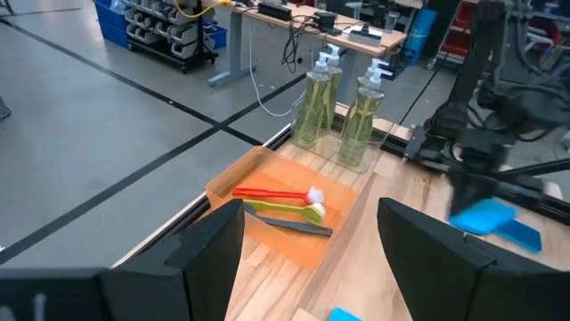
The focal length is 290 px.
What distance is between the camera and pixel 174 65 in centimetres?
310.0

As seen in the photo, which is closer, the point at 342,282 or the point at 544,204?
the point at 342,282

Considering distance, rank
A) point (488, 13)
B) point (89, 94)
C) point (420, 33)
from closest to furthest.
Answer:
point (488, 13)
point (89, 94)
point (420, 33)

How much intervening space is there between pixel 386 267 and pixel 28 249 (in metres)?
1.628

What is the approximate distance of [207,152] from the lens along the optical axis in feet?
6.756

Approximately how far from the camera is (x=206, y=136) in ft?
7.219

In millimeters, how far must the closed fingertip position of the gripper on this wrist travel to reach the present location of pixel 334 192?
522

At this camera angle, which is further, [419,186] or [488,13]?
[419,186]

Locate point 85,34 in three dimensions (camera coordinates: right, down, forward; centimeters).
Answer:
(-242.7, -155.1, 343.4)

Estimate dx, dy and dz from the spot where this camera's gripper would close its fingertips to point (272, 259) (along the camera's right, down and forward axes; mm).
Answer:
(-38, 155, 413)

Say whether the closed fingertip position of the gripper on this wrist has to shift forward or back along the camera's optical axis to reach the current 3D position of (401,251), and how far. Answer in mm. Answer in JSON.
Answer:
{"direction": "back", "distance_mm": 20}

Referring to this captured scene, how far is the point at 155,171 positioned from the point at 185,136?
1.378 ft

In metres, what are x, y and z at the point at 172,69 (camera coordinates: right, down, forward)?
(-1.218, -0.995, 3.038)

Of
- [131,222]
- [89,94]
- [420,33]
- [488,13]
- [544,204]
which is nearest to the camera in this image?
[488,13]

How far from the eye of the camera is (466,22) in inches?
142.31

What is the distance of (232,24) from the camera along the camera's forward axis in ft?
9.154

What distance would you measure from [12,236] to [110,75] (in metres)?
1.862

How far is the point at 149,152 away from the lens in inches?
77.48

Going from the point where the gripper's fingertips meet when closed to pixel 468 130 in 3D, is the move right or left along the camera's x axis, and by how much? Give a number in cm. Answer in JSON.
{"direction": "right", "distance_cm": 26.8}

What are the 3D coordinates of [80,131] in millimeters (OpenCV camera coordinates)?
(-1482, -227, 2046)

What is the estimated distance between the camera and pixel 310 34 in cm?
202.6

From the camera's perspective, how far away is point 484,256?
0.208 ft

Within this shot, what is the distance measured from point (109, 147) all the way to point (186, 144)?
1.666 feet

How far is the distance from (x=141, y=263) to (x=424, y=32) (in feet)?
14.185

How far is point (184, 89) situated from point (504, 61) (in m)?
2.656

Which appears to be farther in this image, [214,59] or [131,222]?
[214,59]

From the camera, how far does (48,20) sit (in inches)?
142.16
